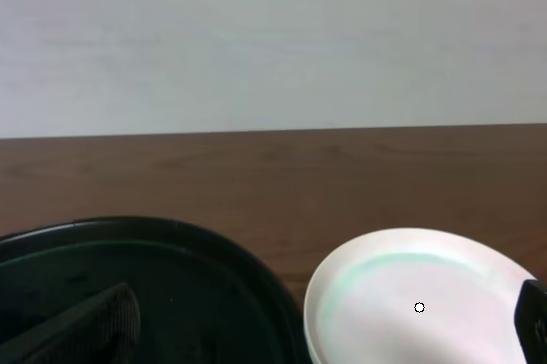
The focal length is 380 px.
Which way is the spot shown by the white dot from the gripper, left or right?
Right.
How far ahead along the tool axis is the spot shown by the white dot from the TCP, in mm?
Approx. 167 mm.
